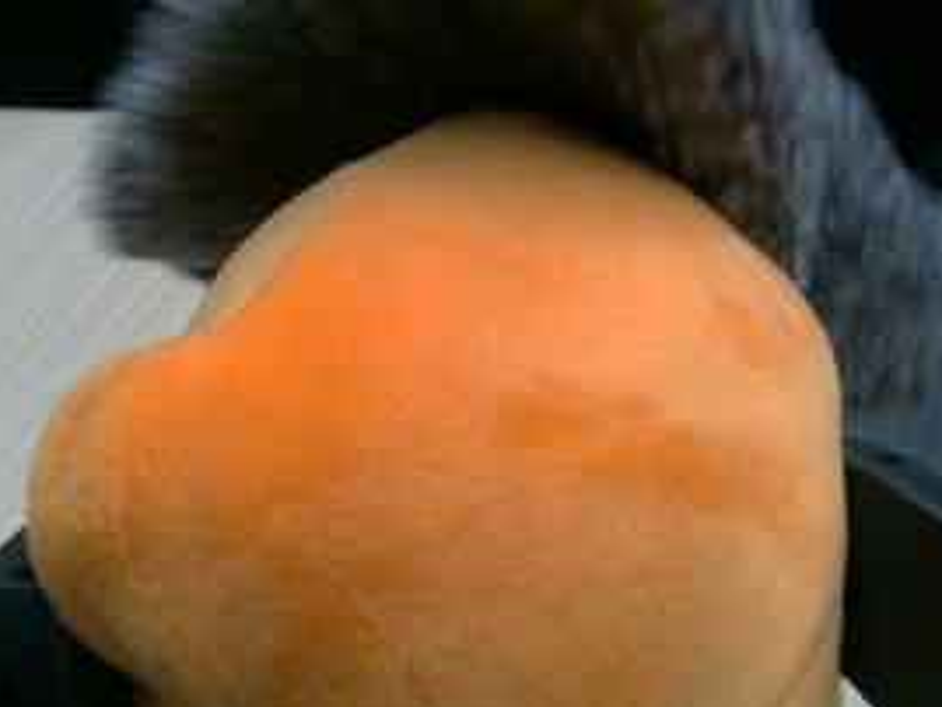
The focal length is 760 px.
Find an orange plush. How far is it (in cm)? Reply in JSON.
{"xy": [435, 530], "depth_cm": 5.9}
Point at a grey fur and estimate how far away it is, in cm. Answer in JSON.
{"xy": [264, 89], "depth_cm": 10.3}
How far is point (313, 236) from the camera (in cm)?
6.9
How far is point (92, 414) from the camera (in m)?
0.061
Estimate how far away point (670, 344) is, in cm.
6.5
